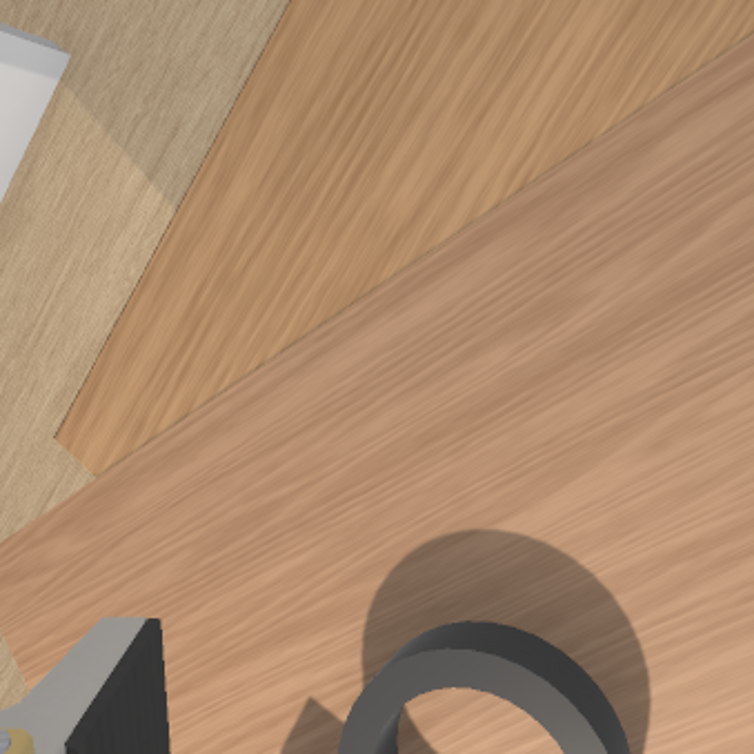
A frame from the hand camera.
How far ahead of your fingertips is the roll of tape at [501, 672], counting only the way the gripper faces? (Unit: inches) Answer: About 5.9 in, forward only.
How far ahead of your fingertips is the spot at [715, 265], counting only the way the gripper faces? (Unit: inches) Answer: About 6.8 in, forward only.
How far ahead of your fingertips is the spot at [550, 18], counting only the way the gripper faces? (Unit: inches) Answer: About 7.9 in, forward only.
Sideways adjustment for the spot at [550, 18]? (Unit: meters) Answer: Close to 0.025 m to the right.
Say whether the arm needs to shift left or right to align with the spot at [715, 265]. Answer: Right.
